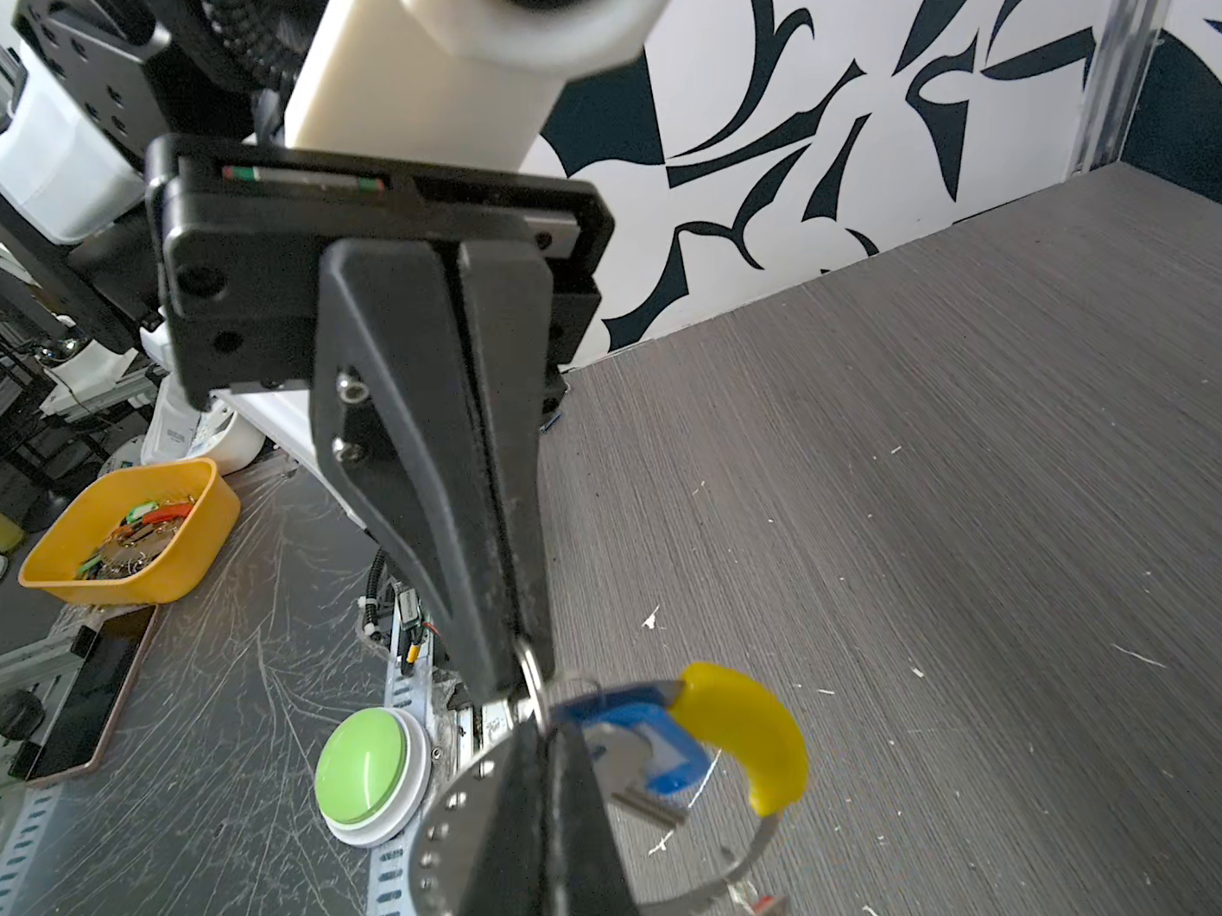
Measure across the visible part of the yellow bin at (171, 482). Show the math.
Physical size ≈ 25.6 cm
Edge pixels: (32, 550), (234, 523)
Size in the image = √((234 − 32)² + (550 − 523)²) = 204 px
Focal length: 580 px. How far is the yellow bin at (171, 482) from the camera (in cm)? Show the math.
Distance from the camera = focal length × physical size / size in the image = 580 × 25.6 / 204 = 72.8 cm
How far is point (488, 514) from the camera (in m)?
0.103
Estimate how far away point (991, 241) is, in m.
0.606
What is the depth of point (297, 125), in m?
0.114
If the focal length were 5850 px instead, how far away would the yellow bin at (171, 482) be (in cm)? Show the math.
Distance from the camera = focal length × physical size / size in the image = 5850 × 25.6 / 204 = 734.1 cm
